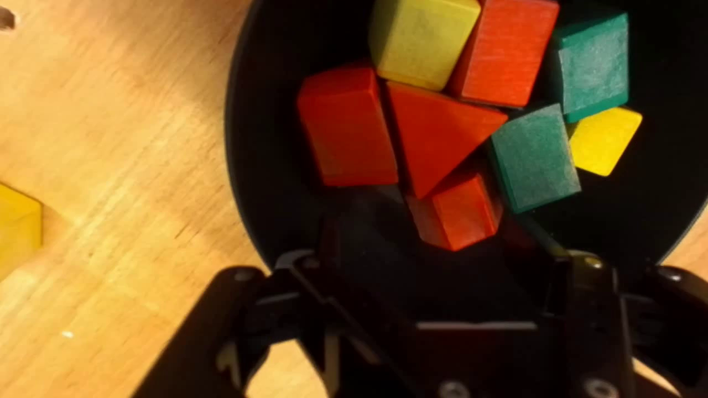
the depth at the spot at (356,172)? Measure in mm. Estimated at 151 mm.
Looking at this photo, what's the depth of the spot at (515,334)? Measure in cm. Around 9.4 cm.
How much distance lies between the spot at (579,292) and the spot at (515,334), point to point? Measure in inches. I'd say 0.8 in.
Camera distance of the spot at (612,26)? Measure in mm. About 134 mm from the camera.
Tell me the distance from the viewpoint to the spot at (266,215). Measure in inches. Roughly 5.7 in from the viewpoint.
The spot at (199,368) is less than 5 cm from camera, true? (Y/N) N
